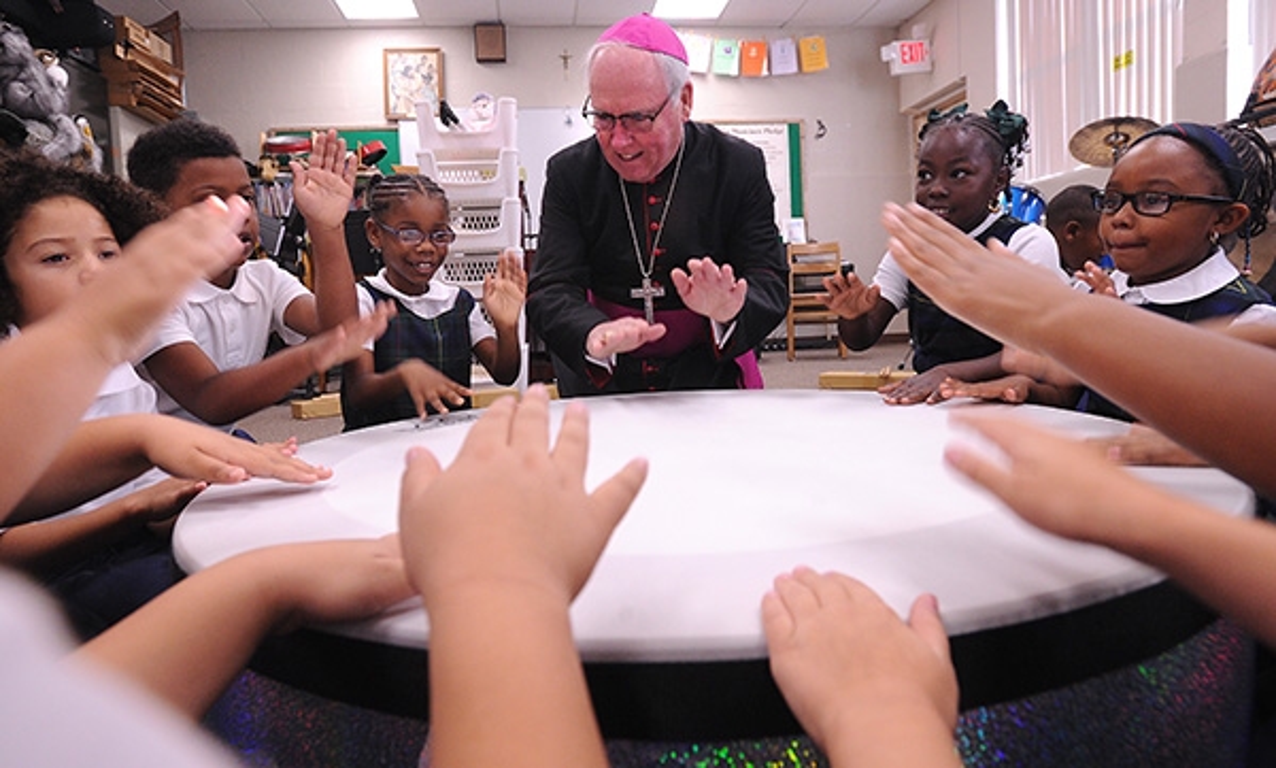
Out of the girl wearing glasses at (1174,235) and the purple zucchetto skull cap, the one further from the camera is the purple zucchetto skull cap.
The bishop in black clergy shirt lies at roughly one hundred eighty-five centimetres from the camera.
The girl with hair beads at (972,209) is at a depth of one hundred eighty-eight centimetres.
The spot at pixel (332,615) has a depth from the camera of eighty centimetres.
